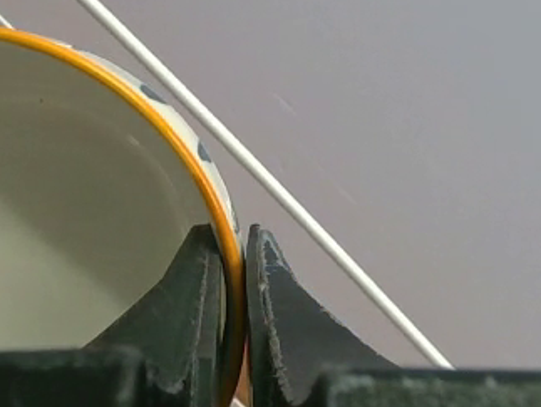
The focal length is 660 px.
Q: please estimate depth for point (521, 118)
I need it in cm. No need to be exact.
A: It's 37 centimetres away.
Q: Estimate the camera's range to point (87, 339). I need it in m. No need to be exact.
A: 0.16 metres.
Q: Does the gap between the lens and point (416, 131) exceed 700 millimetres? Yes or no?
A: no
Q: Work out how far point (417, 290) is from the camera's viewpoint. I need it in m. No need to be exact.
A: I'd say 0.44 metres.
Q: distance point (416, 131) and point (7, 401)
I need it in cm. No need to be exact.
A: 38 centimetres or so.
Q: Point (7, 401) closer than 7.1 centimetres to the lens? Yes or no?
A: yes
